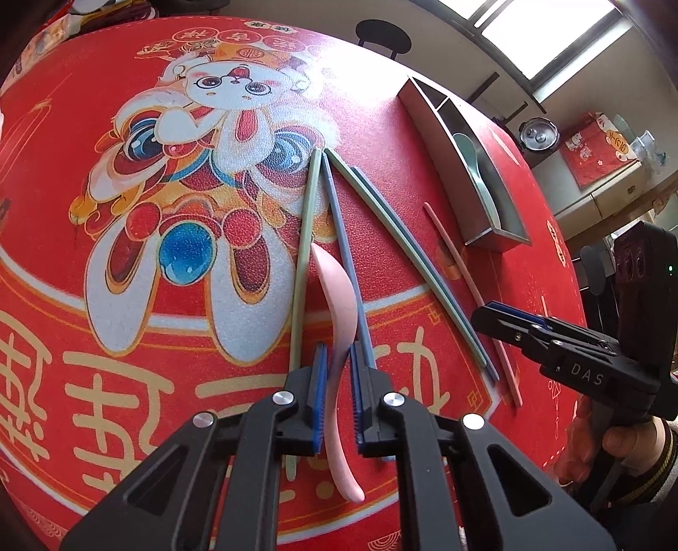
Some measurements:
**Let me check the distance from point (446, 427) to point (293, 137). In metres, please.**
I'd say 0.222 metres.

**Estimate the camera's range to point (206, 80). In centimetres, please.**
Depth: 18.2 centimetres.

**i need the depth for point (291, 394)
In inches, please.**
Looks like 3.1 inches.

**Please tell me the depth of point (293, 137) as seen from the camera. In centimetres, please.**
Roughly 19.4 centimetres from the viewpoint.

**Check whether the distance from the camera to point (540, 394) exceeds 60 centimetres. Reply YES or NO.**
NO

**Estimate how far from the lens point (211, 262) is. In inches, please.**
About 5.3 inches.

